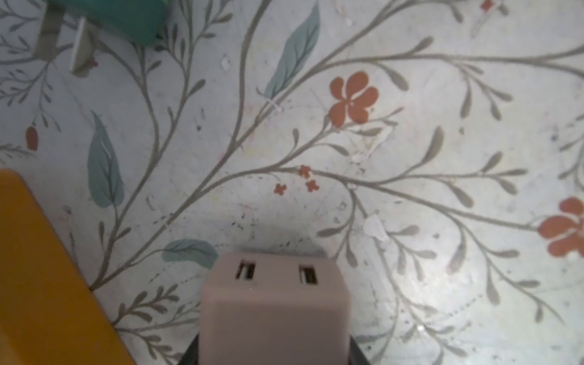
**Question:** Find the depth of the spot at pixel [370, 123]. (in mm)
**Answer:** Around 88 millimetres.

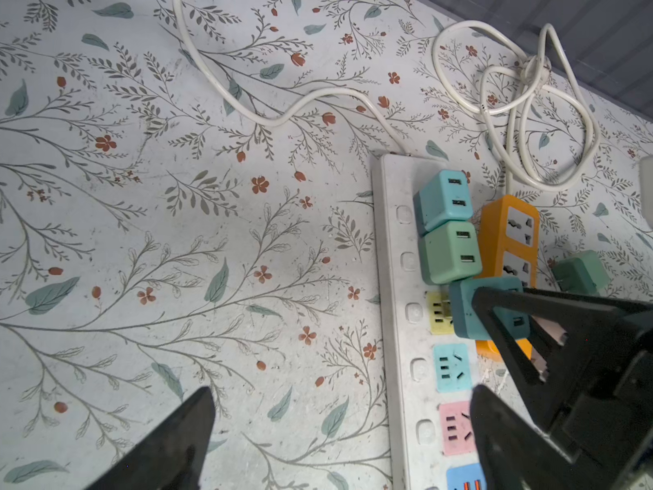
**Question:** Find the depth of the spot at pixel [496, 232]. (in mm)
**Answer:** Around 278 millimetres.

